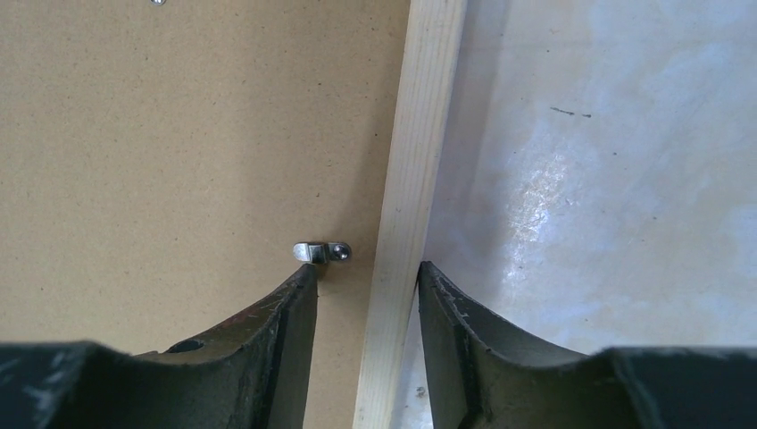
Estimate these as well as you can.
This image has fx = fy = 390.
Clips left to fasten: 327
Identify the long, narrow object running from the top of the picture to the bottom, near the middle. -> It is a pale, light-coloured wooden strip.
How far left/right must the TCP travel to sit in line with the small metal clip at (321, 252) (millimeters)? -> Left by 18 millimeters.
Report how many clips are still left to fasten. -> 327 clips
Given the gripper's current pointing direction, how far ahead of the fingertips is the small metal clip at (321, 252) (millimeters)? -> About 7 millimeters.
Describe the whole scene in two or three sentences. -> Two dark gripper fingers reach in from the bottom of the view, on either side of a pale wooden strip. To the left of the strip is a flat brown board with a small shiny metal piece on it. To the right is a smooth, light grey surface with a few dark marks.
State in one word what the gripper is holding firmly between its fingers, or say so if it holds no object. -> Nothing
